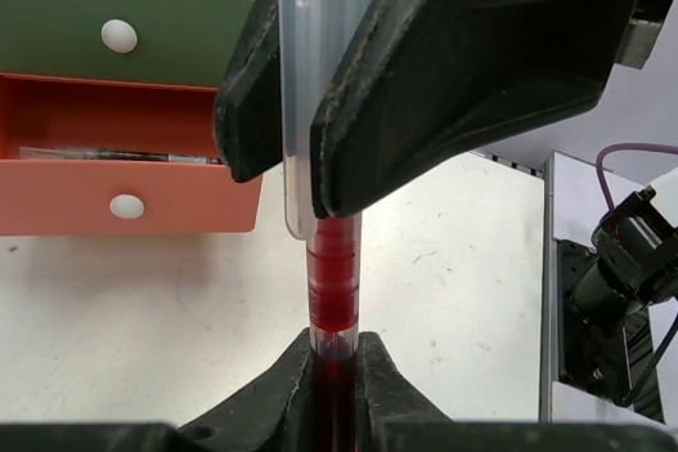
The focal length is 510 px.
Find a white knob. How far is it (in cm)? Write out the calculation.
Pixel: (119, 35)
Edge pixels: (102, 36), (137, 36)
Size in pixels = 137 - 102 = 35 px
True size ≈ 2.2 cm
Depth = focal length × true size / size in pixels = 510 × 2.2 / 35 = 32.1 cm
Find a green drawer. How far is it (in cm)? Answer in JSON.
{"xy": [36, 22], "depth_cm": 31.9}
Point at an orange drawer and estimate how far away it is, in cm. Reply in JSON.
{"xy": [22, 197], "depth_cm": 32.2}
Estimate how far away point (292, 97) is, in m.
0.07
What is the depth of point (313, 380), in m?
0.11
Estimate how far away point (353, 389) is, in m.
0.11
